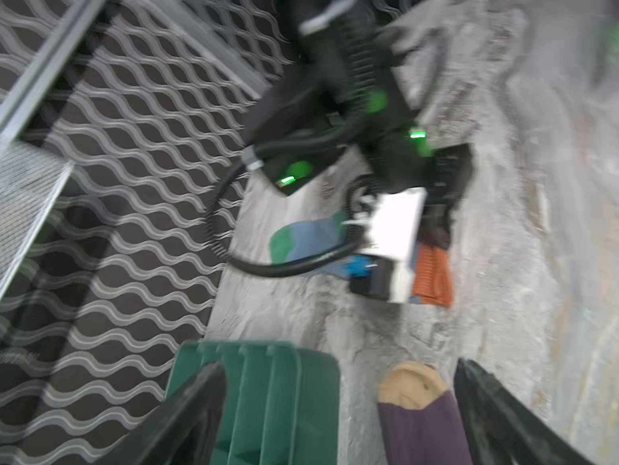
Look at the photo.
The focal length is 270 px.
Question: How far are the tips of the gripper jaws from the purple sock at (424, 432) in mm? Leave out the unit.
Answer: 220

